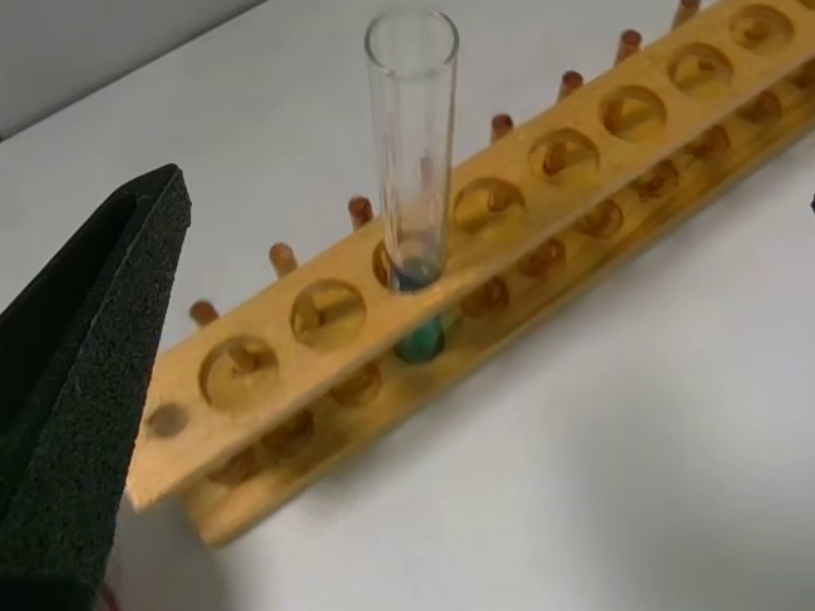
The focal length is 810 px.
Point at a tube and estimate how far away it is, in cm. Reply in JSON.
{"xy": [413, 39], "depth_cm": 15.4}
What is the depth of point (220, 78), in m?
0.385
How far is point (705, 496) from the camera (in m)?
0.287
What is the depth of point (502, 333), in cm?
30.6
